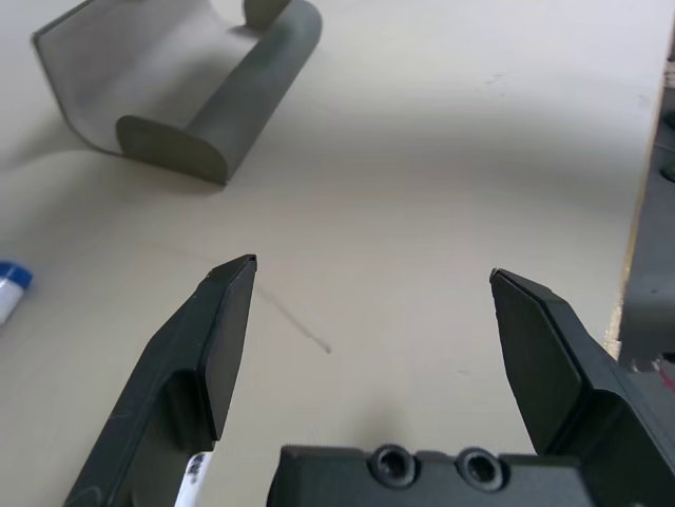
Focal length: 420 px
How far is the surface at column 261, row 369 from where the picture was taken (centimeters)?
around 15 centimetres
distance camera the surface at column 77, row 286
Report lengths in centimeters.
around 17 centimetres
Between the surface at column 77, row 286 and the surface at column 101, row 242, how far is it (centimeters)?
around 2 centimetres
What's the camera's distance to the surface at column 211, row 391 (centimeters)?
around 8 centimetres
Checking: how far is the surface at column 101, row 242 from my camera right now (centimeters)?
around 18 centimetres
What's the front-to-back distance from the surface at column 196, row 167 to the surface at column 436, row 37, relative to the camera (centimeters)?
around 12 centimetres
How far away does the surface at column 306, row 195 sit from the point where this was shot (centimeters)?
around 21 centimetres
